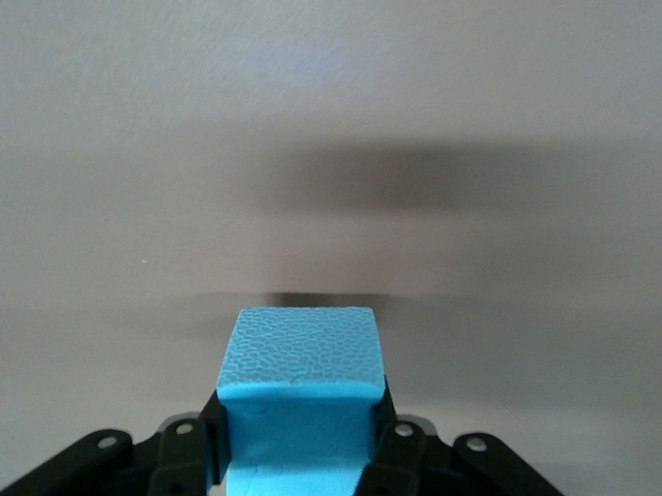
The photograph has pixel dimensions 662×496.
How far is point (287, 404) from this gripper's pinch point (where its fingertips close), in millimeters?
32

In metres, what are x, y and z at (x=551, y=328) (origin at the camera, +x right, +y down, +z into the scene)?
(0.117, 0.042, 0.212)

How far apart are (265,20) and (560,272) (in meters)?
0.181

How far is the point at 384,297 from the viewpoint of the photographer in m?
0.209

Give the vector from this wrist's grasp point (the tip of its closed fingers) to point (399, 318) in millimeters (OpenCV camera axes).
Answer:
(46, -23, 50)

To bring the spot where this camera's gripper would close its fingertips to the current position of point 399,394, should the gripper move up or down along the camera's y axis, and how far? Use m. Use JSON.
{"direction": "down", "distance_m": 0.025}

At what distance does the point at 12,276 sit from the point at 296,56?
193 mm

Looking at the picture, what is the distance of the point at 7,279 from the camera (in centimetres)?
21.9

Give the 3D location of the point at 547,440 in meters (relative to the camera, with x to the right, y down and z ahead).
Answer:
(0.131, 0.117, 0.243)

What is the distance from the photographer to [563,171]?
0.594 ft

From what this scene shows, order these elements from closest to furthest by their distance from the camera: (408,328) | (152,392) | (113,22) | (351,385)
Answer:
(351,385)
(113,22)
(408,328)
(152,392)

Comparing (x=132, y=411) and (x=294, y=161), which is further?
(x=132, y=411)

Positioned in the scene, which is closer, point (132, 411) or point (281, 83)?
point (281, 83)

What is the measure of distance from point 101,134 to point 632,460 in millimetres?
351

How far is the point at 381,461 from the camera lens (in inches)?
3.87

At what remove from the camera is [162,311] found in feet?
0.724

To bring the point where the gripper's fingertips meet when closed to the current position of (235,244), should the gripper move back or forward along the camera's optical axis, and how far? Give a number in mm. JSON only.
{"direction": "forward", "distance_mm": 39}

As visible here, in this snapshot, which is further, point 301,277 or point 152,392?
point 152,392

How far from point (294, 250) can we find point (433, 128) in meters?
0.088

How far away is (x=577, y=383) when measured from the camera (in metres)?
0.225

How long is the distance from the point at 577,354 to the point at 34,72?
30.3cm

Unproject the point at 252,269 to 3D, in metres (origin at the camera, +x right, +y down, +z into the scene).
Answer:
(-0.042, 0.010, 0.207)

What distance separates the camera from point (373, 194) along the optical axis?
0.190 m

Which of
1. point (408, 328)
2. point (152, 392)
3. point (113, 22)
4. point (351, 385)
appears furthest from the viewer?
point (152, 392)

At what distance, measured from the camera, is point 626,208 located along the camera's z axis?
0.186 meters

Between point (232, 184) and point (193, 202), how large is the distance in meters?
0.022

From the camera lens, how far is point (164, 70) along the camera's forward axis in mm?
174
